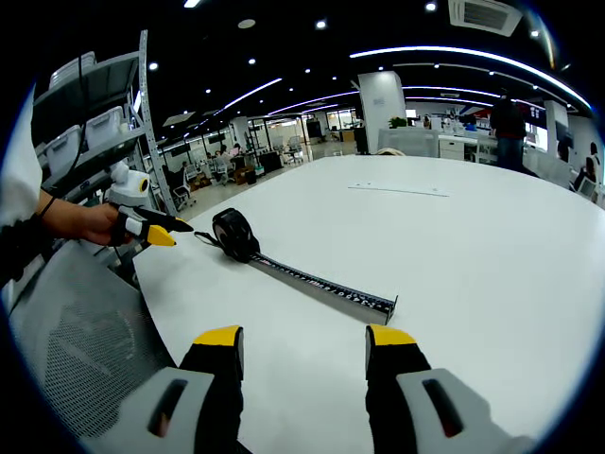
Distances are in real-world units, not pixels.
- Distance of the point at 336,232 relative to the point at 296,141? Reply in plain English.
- The distance from the point at 296,141 to the point at 336,232 is 558.2 centimeters.
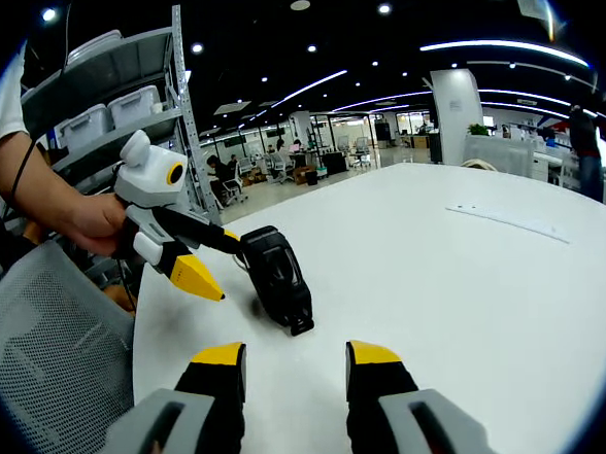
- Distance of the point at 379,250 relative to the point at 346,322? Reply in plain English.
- The distance from the point at 346,322 to the point at 379,250 is 13.9 centimeters.
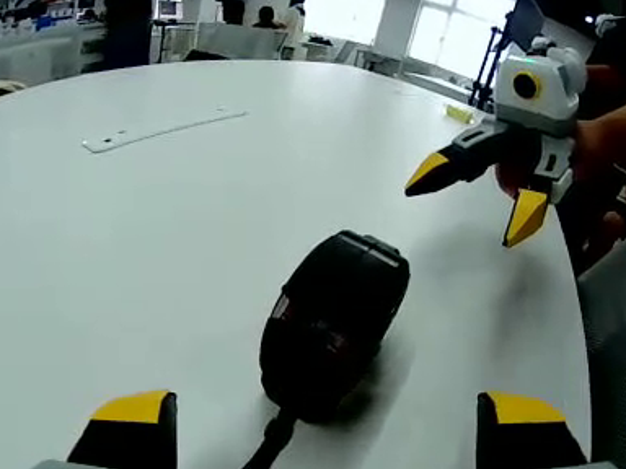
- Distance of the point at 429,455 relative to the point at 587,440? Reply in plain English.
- The distance from the point at 587,440 to the point at 429,455 is 13.4 centimeters.
